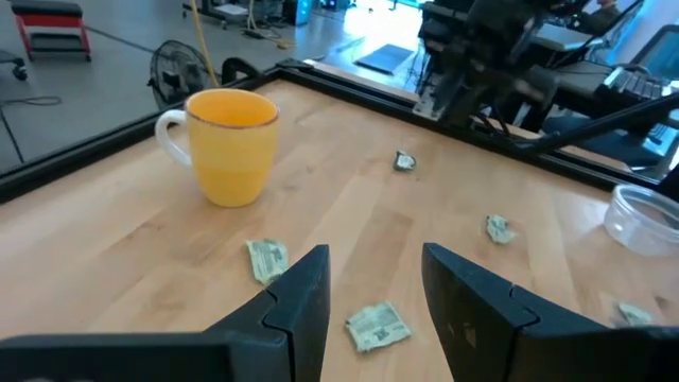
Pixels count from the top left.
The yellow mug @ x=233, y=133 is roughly 10.3 cm across.
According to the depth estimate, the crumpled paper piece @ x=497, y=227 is 42.8 cm from the camera.
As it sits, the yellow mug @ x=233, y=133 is 10.3 cm tall.
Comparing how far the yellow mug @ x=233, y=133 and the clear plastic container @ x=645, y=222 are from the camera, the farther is the clear plastic container.
